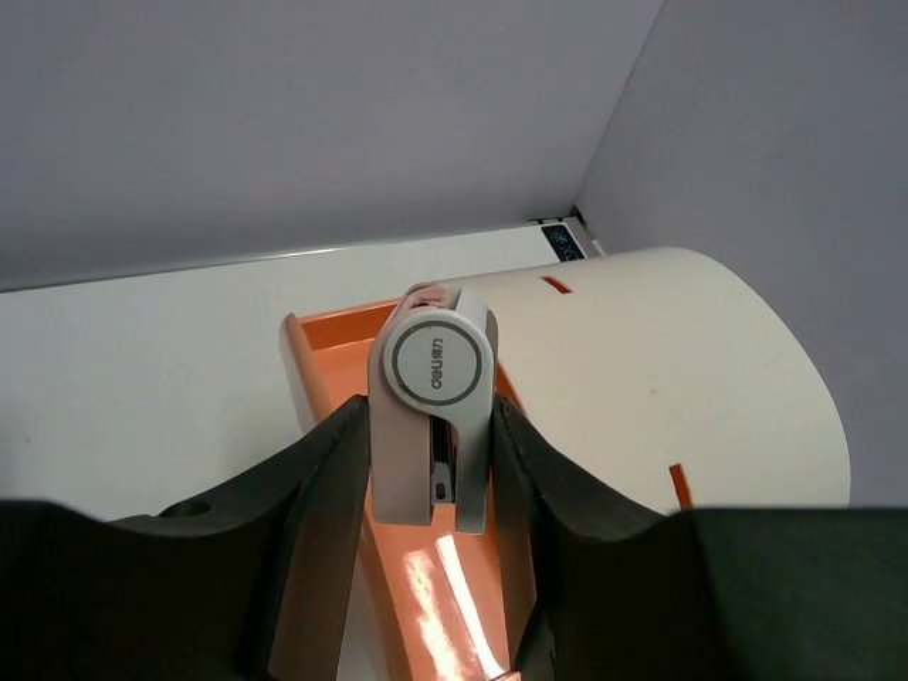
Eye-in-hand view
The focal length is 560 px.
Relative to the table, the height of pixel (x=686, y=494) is twenty-four centimetres.
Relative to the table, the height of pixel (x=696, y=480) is twenty-four centimetres.
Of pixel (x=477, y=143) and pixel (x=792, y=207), pixel (x=477, y=143) is lower.
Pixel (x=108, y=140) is eleven centimetres above the table.
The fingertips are thirty-one centimetres off the table.
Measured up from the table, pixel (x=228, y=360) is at zero centimetres.
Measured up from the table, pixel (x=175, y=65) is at eighteen centimetres.
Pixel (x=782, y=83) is twenty-six centimetres above the table.
